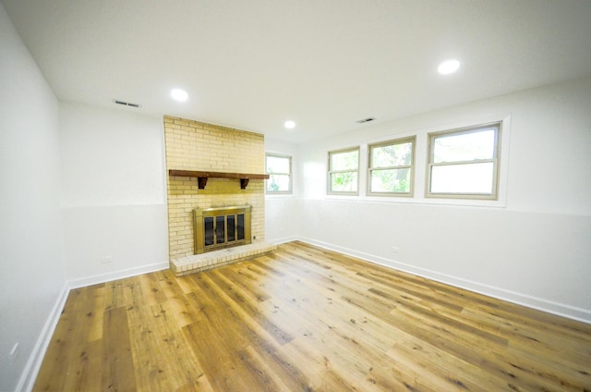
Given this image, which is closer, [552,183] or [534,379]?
[534,379]

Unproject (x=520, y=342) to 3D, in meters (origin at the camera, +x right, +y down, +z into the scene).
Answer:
(2.01, 1.31, 1.85)

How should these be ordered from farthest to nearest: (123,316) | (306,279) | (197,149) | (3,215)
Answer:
(197,149) → (306,279) → (123,316) → (3,215)

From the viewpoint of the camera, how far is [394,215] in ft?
11.6

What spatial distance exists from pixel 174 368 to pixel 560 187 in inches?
161

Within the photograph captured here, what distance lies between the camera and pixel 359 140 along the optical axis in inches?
160

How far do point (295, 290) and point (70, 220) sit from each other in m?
3.17

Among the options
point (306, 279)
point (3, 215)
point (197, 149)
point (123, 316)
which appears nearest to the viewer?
point (3, 215)

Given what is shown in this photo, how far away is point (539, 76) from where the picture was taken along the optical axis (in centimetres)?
213

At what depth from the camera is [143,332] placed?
1.96 meters

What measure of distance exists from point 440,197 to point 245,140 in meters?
3.63

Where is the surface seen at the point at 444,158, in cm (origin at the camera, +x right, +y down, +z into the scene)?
(223, -56, 311)

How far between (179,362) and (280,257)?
251cm

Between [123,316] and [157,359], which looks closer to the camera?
[157,359]

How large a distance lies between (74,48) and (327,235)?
14.6 feet

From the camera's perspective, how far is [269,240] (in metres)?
4.84

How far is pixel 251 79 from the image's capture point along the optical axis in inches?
87.6

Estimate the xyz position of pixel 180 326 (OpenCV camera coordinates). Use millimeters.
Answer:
(-1127, 1281, 2035)

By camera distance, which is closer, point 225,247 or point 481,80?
point 481,80

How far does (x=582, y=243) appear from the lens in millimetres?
2141

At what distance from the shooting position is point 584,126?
2.14m

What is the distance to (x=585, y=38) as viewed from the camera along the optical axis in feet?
5.17

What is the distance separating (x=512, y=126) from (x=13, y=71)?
15.7ft
